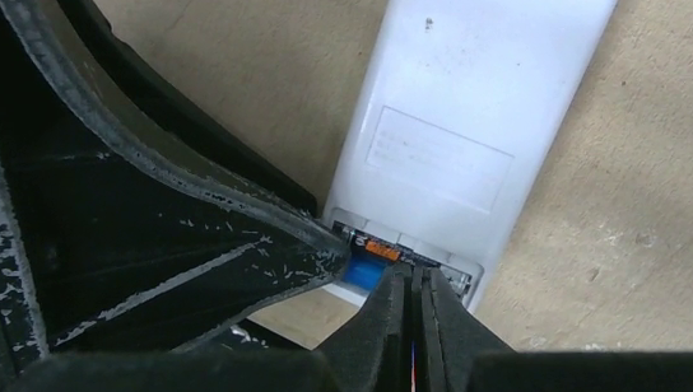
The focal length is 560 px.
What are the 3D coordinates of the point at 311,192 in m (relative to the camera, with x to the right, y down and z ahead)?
(-0.011, -0.001, 0.187)

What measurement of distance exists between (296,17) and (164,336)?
0.313 feet

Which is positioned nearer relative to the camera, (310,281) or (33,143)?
(33,143)

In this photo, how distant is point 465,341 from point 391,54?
0.270ft

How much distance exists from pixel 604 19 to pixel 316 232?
0.091 m

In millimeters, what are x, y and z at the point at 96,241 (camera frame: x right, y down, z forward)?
(-50, 9, 120)

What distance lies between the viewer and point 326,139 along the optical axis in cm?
17.8

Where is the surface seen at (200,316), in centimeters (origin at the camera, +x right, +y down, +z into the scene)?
(-3.6, 3.0, 14.8)

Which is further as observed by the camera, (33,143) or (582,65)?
(582,65)

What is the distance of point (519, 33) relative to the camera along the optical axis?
13.2 cm

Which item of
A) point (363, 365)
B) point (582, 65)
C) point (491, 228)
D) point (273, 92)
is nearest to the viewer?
point (363, 365)

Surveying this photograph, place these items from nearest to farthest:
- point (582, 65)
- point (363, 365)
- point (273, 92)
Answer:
point (363, 365)
point (582, 65)
point (273, 92)

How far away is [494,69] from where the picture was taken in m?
0.137

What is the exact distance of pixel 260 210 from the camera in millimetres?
133

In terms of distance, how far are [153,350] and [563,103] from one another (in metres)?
0.120

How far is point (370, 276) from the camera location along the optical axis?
176 mm

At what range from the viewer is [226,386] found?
3.4 centimetres

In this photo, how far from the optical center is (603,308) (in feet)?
0.559

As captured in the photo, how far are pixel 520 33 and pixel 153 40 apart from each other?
0.117 metres

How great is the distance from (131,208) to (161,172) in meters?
0.015

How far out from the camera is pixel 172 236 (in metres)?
0.130

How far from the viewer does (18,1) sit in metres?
0.078

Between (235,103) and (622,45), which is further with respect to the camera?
(235,103)
